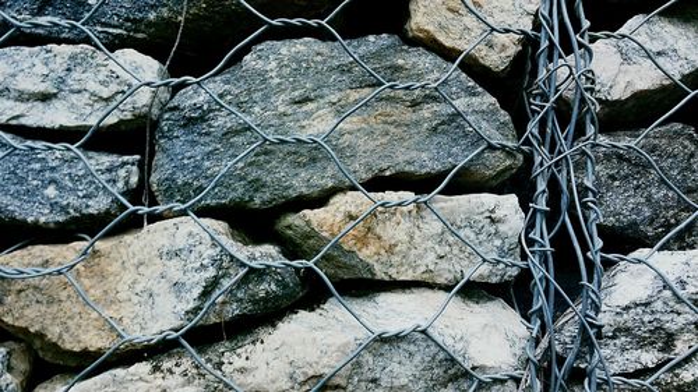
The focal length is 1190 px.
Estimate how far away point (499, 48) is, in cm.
87.5
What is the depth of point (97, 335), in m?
0.792
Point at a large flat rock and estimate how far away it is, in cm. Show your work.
Position in the image: (313, 110)
Edges: (157, 138), (506, 113)
Apparent size = sqrt((506 - 157)^2 + (138 - 113)^2) = 350 px
Actual size ≈ 24.8 cm
Depth = focal length * actual size / apparent size = 1190 * 24.8 / 350 = 84.3 cm
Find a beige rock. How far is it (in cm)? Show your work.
Position in the image: (411, 237)
Edges: (277, 229), (517, 237)
Apparent size = sqrt((517 - 277)^2 + (237 - 229)^2) = 240 px
Actual size ≈ 16.8 cm
Depth = focal length * actual size / apparent size = 1190 * 16.8 / 240 = 83.3 cm
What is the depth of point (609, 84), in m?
0.881
